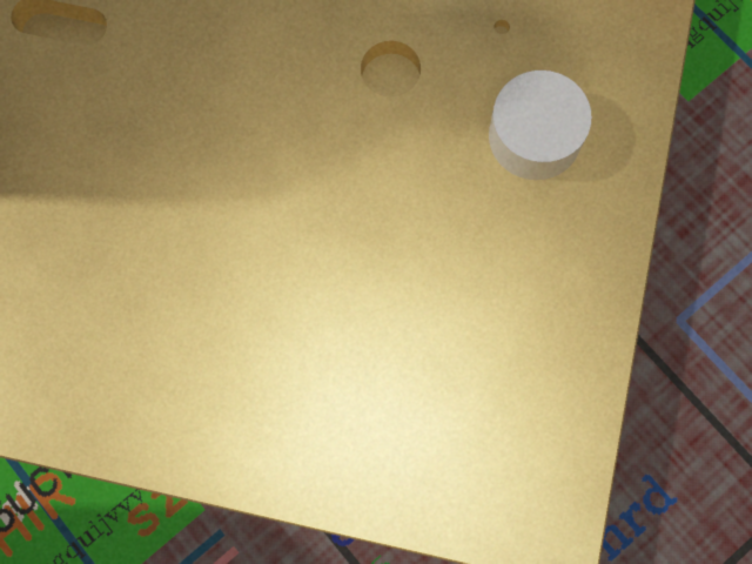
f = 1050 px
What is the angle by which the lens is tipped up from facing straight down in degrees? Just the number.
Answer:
13
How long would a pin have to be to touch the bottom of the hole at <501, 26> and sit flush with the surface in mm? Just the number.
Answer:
4
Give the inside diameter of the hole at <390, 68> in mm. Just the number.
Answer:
15
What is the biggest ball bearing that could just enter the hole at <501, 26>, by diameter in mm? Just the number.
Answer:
4
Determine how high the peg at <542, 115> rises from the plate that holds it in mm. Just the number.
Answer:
13
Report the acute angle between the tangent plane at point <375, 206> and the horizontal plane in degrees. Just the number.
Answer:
0
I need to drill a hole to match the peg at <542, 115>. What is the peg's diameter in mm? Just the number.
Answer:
23
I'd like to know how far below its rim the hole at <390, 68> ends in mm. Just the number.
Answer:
8
